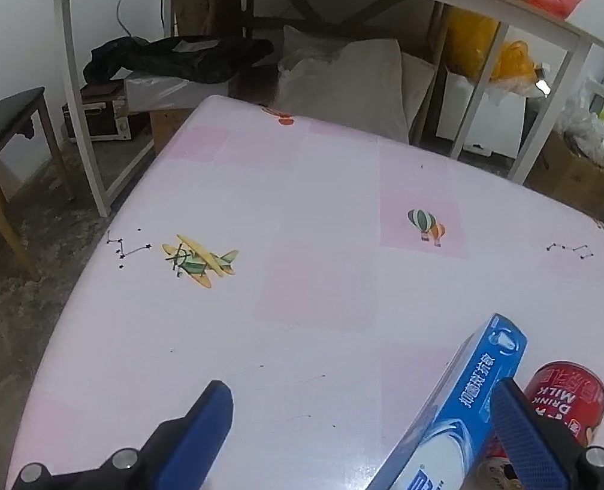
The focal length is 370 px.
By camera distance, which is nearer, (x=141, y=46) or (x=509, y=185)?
(x=509, y=185)

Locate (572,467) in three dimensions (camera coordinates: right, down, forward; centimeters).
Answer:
(6.0, 5.0, 5.5)

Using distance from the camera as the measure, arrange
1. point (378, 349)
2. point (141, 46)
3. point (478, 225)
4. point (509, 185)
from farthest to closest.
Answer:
point (141, 46)
point (509, 185)
point (478, 225)
point (378, 349)

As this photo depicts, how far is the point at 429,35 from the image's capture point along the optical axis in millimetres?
1218

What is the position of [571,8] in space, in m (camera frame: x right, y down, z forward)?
(0.584, -0.592, 0.554)

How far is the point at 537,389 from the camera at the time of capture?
180 millimetres

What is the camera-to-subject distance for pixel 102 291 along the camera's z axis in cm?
27.2

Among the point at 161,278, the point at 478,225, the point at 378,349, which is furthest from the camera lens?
the point at 478,225

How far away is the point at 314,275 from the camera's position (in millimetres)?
301

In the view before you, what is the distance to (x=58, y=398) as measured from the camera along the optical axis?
20.4 centimetres

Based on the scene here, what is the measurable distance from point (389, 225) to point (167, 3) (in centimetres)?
123.7

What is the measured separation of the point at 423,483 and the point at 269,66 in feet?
3.36

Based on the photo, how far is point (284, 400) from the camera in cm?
22.2

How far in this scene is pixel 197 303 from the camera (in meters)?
0.27

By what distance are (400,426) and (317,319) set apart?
0.327 feet

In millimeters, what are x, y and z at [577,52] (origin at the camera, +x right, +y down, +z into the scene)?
(468, -373, 456)

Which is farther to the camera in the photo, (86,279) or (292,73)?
(292,73)

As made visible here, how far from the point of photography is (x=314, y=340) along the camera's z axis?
25.7 centimetres

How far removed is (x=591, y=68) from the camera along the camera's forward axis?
1.36 m

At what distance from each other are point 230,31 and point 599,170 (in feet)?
5.16

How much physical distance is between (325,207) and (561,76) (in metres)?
0.55

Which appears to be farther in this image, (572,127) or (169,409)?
(572,127)

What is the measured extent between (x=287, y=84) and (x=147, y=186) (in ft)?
2.21
